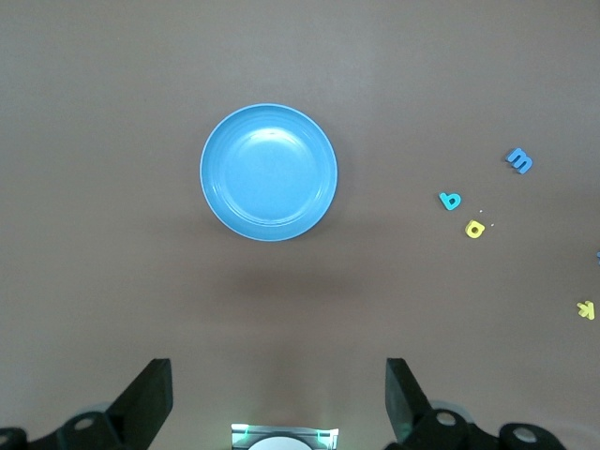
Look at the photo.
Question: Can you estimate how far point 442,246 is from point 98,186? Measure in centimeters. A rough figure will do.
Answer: The distance is about 54cm.

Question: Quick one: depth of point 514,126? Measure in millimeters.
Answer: Approximately 535mm.

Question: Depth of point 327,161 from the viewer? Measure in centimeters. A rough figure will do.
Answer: The camera is 53cm from point 327,161.

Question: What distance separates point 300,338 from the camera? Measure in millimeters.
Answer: Estimated at 616mm.

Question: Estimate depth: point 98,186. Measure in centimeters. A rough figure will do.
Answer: About 55cm from the camera.

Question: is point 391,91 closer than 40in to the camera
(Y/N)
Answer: Y

